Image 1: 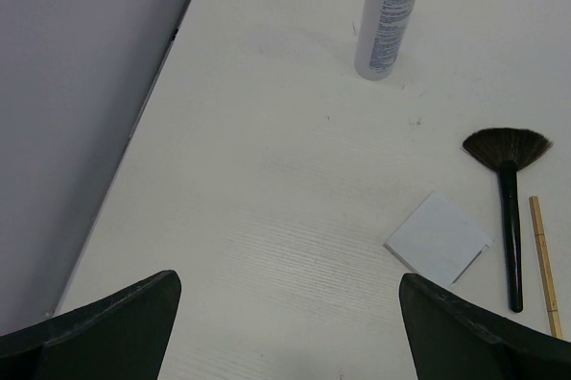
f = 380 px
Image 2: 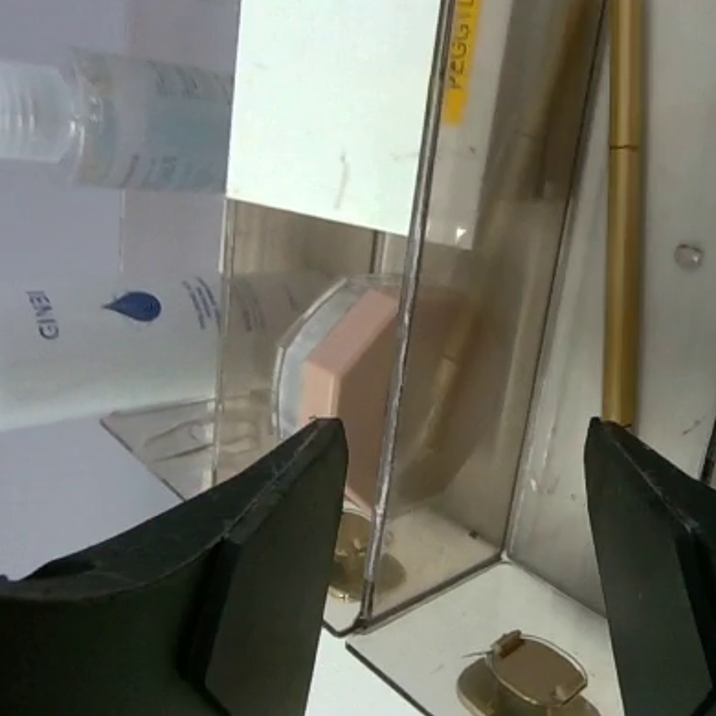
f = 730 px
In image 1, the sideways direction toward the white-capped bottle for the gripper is right.
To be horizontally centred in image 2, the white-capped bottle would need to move right.
